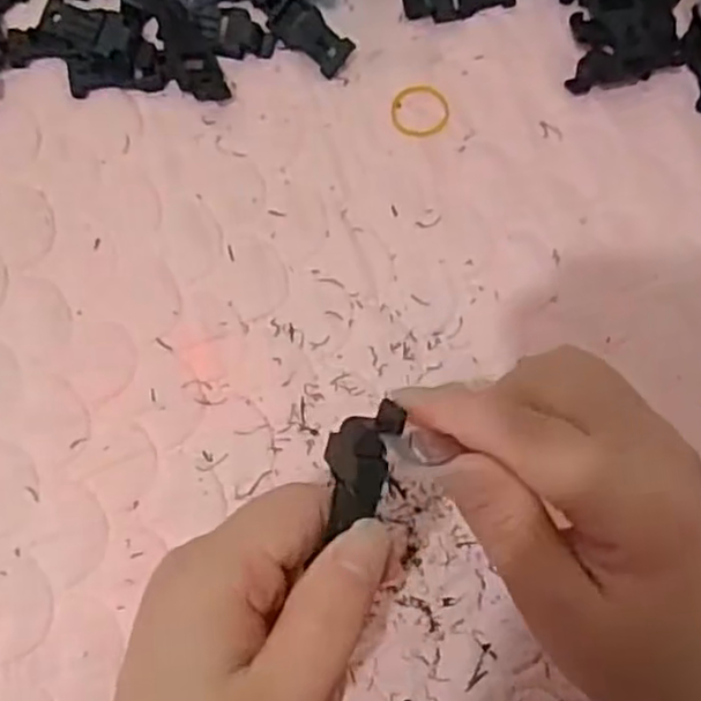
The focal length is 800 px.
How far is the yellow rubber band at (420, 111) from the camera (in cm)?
38.0
